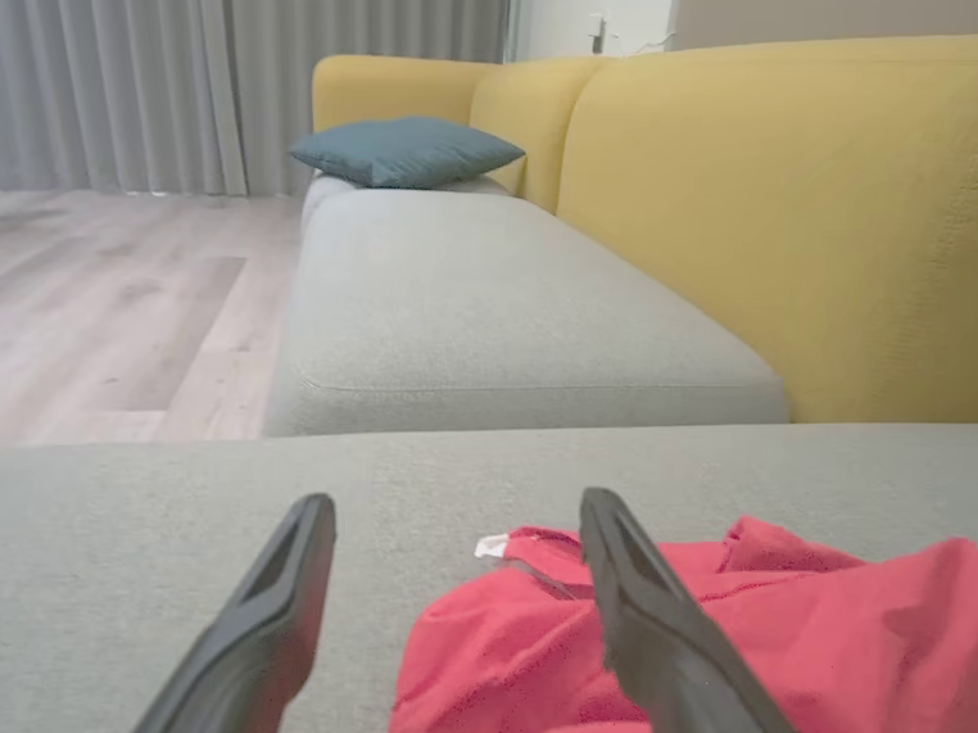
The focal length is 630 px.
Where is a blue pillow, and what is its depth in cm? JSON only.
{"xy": [411, 150], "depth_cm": 157.6}
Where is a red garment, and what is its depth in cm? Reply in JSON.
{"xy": [936, 664], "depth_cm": 17.5}
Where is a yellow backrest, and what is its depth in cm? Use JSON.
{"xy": [908, 199], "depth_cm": 58.0}
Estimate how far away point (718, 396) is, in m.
0.66
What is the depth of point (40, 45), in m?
2.95
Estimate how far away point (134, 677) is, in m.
0.25
